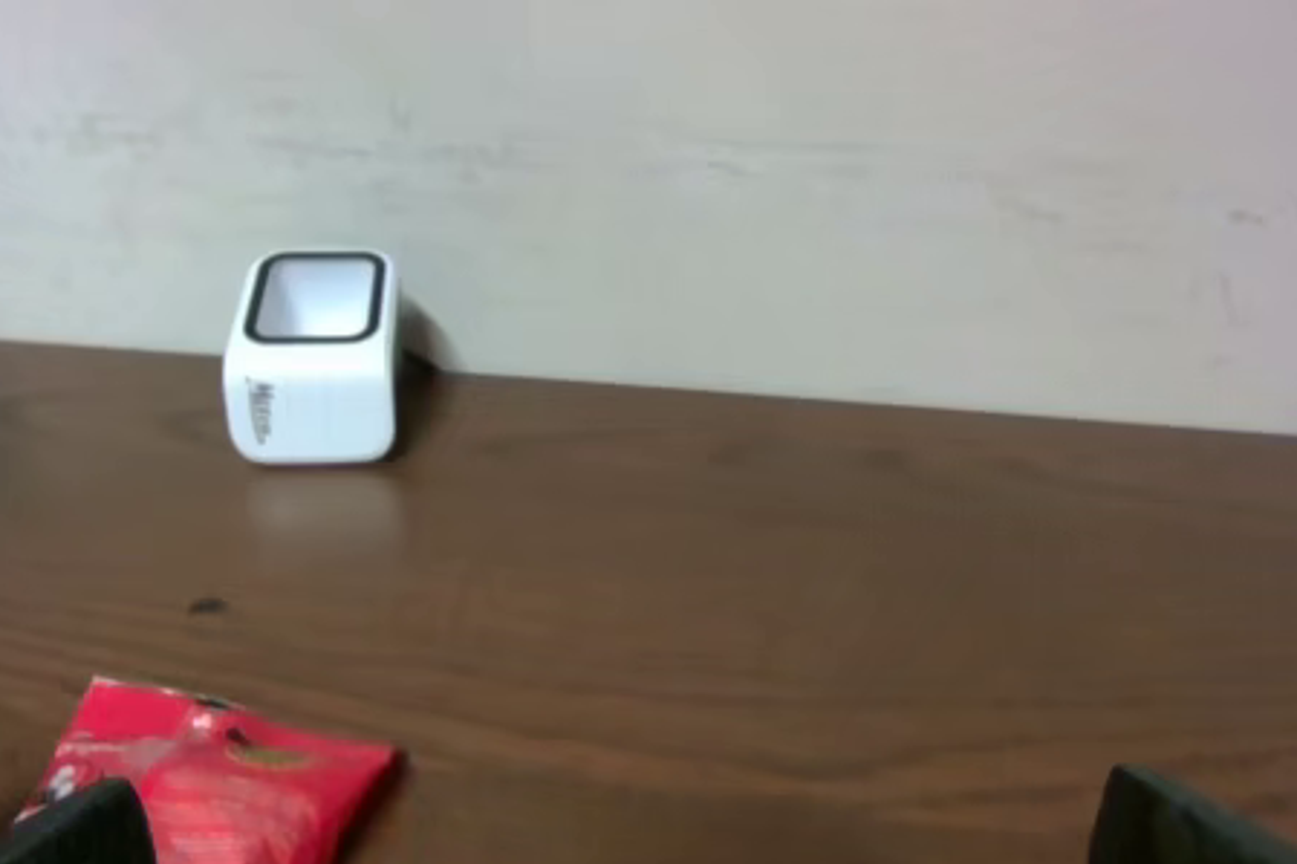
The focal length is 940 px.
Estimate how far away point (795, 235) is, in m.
0.552
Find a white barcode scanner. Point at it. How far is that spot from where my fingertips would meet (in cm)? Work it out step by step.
Where the fingertips would meet: at (604, 860), depth ~ 9.5 cm
White barcode scanner: at (310, 356), depth ~ 47.8 cm
Ahead = object depth - fingertip depth = 47.8 - 9.5 = 38.3 cm
Right of the fingertips ~ -15.1 cm
Down from the fingertips ~ -11.6 cm
Total distance = sqrt(ahead**2 + right**2 + down**2) = sqrt(38.3**2 + (-15.1)**2 + (-11.6)**2) = 42.8 cm
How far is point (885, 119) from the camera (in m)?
0.515
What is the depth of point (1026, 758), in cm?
33.0
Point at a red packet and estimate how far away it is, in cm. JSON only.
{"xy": [252, 790], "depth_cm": 26.8}
